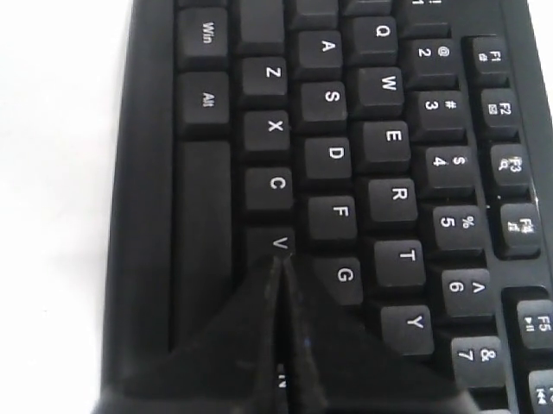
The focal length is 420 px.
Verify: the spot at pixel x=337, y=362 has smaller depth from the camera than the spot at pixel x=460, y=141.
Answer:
Yes
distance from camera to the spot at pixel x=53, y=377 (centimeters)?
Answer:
13.3 cm
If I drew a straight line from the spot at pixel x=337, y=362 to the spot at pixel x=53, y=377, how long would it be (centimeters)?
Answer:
10.9 cm
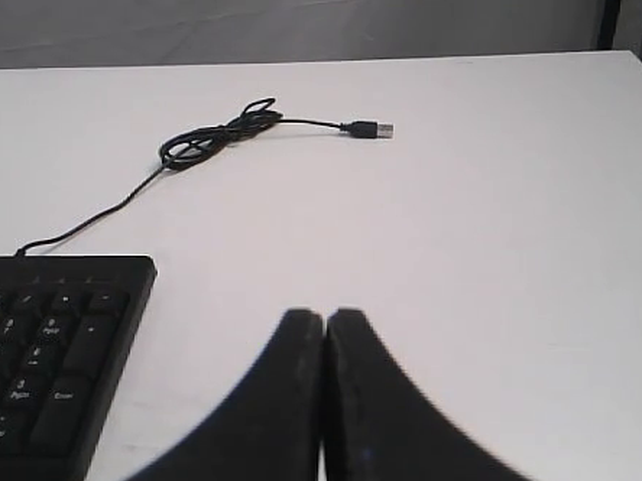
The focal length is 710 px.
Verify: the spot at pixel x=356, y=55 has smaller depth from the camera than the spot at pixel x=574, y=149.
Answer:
No
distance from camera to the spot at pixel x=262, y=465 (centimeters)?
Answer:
7.1 cm
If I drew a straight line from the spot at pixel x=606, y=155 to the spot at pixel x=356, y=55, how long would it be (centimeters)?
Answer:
60.2 cm
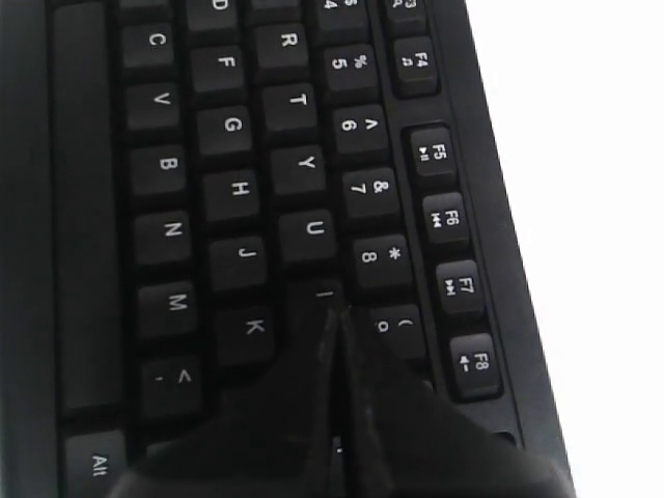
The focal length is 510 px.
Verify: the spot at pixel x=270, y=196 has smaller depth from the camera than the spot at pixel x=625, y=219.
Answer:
Yes
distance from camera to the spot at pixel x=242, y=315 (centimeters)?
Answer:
13.1 cm
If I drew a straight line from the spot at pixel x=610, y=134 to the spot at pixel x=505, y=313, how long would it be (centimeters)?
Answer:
7.5 cm
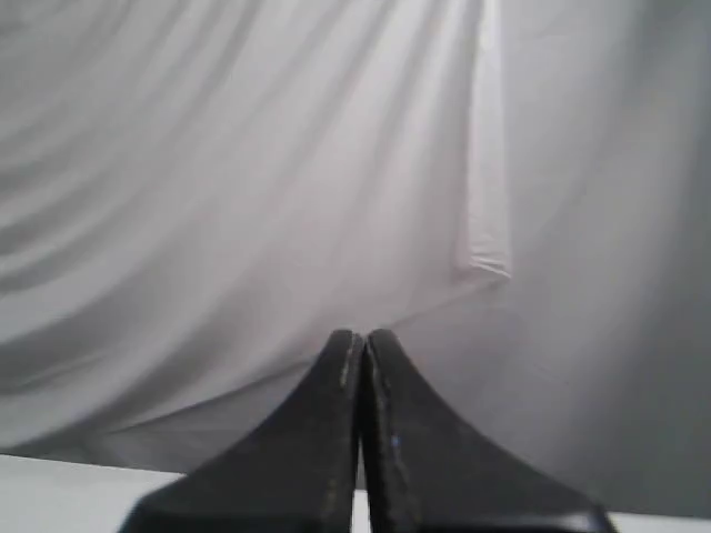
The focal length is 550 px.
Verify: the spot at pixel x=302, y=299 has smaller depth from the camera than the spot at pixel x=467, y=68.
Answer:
No
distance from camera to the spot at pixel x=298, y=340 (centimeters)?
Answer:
115.6 cm
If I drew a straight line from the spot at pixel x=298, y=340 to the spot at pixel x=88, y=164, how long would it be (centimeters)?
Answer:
56.1 cm
